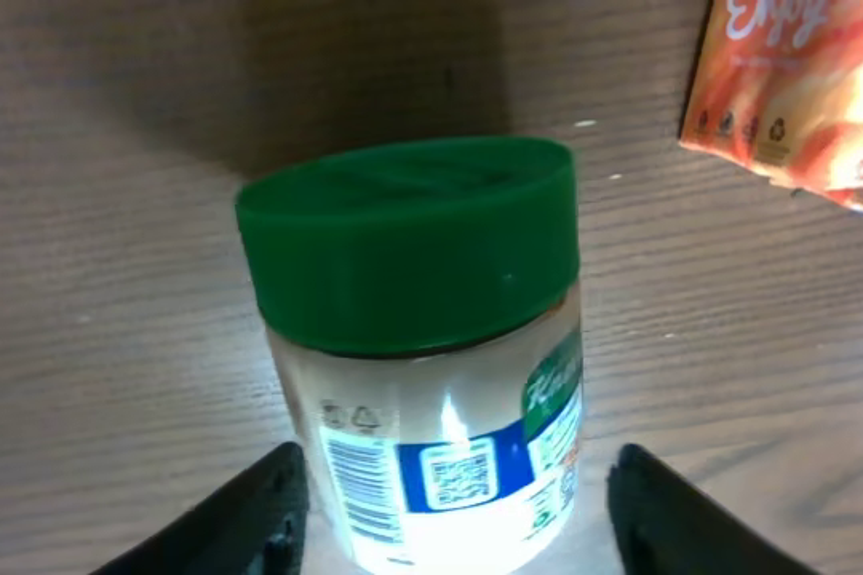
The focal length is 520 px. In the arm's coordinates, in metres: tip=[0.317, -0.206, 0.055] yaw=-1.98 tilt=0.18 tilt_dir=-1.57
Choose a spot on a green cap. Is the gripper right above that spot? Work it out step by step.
Green cap: pixel (409, 238)
Going straight down, the gripper lands at: (449, 471)
Error right in the image ≈ -0.006 m
Error up in the image ≈ 0.045 m
Image right, in the arm's axes = (cos(yaw), sin(yaw)) = (cos(-1.98), sin(-1.98)) = (-0.398, -0.917)
Image up, in the arm's axes = (-sin(yaw), cos(yaw)) = (0.917, -0.398)
Move = error right × image right + error up × image up = -0.006 × (-0.398, -0.917) + 0.045 × (0.917, -0.398) = (0.044, -0.012) m
Goal = tip + move = (0.317, -0.206) + (0.044, -0.012) = (0.361, -0.218) m
Length of the move = √(0.044² + (-0.012)²) = 0.046 m
Lined up (within 0.02 m)? 0.046 ≥ 0.02, so no
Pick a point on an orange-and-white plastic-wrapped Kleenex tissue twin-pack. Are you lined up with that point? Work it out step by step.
Orange-and-white plastic-wrapped Kleenex tissue twin-pack: pixel (825, 104)
Going straight down, the gripper lands at: (449, 471)
Error right in the image ≈ 0.074 m
Error up in the image ≈ 0.064 m
Image right, in the arm's axes = (cos(yaw), sin(yaw)) = (cos(-1.98), sin(-1.98)) = (-0.398, -0.917)
Image up, in the arm's axes = (-sin(yaw), cos(yaw)) = (0.917, -0.398)
Move = error right × image right + error up × image up = 0.074 × (-0.398, -0.917) + 0.064 × (0.917, -0.398) = (0.029, -0.093) m
Goal = tip + move = (0.317, -0.206) + (0.029, -0.093) = (0.346, -0.299) m
Length of the move = √(0.029² + (-0.093)²) = 0.097 m
Lined up (within 0.02 m)? 0.097 ≥ 0.02, so no
